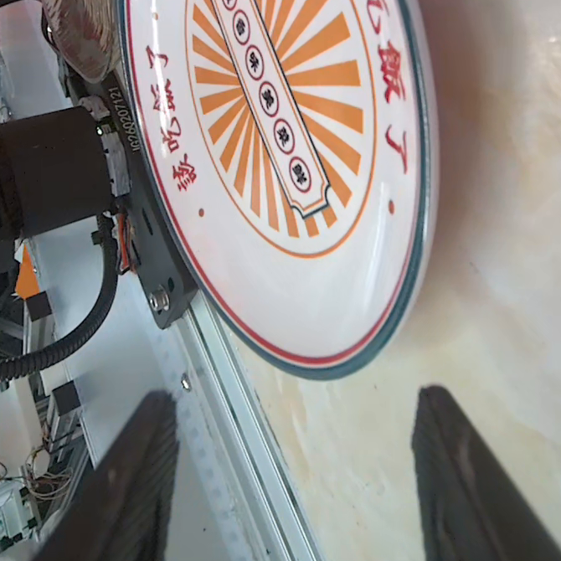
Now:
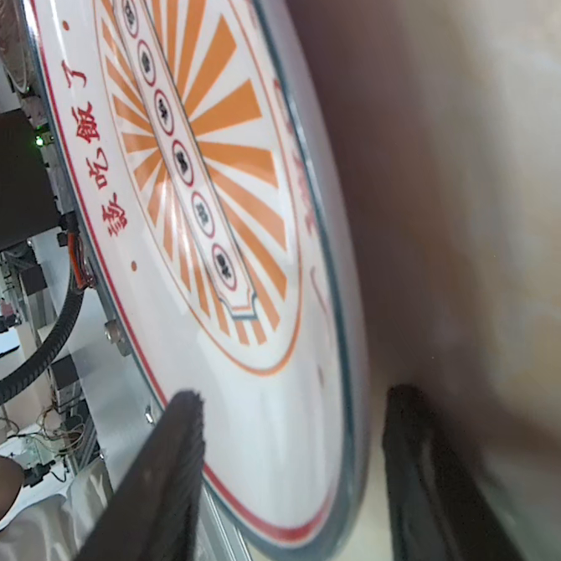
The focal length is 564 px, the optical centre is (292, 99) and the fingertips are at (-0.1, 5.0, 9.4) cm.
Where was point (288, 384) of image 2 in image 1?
[355, 246]
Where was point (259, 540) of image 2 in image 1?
[299, 369]
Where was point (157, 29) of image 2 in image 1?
out of view
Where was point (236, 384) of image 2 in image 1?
[300, 277]
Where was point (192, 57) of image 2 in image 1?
[289, 10]
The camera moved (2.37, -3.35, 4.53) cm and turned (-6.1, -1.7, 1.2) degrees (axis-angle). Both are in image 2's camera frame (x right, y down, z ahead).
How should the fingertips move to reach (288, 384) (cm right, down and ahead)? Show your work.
Match in image 1: (355, 246)
Lens distortion: small
With the camera's turn undone = (355, 246) rotated by (6.1, 1.7, -1.2) degrees = (373, 182)
Shift in y = 182 - 384 = -202 px
Pixels from centre = 182 - 99 = 83 px
Depth = (focal length × move down - pixels from centre × move ahead) / shift = (564 × (-3.35) - 83 × 4.53) / (-202) = (-1889.4 - 375.99) / (-202) = -2265.39 / (-202) = 11.2 cm
Right of the camera ≈ -0.1 cm
Down from the camera ≈ 5.3 cm
From the fingertips = (right, down, depth) - fingertips = (-0.1, 5.3, 11.2) - (-0.1, 5.0, 9.4) = (0.0, 0.3, 1.8) cm
Between the fingers? maybe
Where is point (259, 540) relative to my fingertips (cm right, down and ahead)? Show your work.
Match in image 1: (299, 369)
Lens distortion: small
With the camera's turn undone = (299, 369) rotated by (6.1, 1.7, -1.2) degrees = (320, 298)
Shift in y = 298 - 540 = -242 px
Pixels from centre = 298 - 99 = 199 px
Depth = (focal length × move down - pixels from centre × move ahead) / shift = (564 × (-3.35) - 199 × 4.53) / (-242) = (-1889.4 - 901.47) / (-242) = -2790.87 / (-242) = 11.5 cm
Right of the camera ≈ -0.7 cm
Down from the camera ≈ 8.5 cm
From the fingertips = (right, down, depth) - fingertips = (-0.7, 8.5, 11.5) - (-0.1, 5.0, 9.4) = (-0.6, 3.5, 2.1) cm
Between the fingers? no
